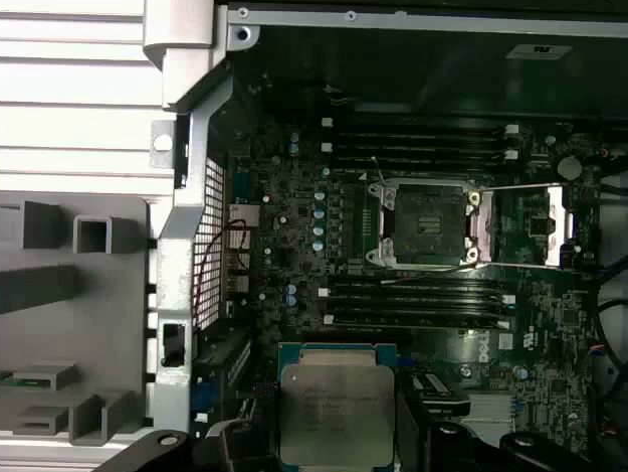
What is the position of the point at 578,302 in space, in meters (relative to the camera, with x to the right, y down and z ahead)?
(0.224, 0.056, 0.335)

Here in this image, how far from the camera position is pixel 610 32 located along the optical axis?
0.643ft

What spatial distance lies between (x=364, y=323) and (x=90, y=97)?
0.313m

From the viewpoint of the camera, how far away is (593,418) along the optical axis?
0.334m

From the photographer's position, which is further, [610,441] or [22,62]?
[22,62]

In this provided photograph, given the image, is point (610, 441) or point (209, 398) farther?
point (610, 441)

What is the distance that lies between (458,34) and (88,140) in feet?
1.029

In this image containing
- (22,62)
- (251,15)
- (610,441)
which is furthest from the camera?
(22,62)

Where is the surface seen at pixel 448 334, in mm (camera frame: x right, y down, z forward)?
(114, 84, 337)

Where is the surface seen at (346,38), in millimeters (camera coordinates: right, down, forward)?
(17, -104, 212)

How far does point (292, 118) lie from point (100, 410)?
0.303 meters

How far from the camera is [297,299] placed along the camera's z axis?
13.40 inches

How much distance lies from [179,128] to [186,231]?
0.188ft

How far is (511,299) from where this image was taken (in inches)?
13.22

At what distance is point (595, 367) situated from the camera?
33.5cm

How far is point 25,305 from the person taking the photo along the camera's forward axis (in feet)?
0.973

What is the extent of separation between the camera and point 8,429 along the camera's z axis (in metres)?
0.347

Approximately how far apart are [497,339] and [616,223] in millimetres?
140

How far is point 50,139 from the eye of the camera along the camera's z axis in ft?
1.160

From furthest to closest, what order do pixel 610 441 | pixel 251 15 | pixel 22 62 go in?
pixel 22 62
pixel 610 441
pixel 251 15

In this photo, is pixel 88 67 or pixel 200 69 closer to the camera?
pixel 200 69

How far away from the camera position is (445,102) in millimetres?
307

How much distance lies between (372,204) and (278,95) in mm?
117
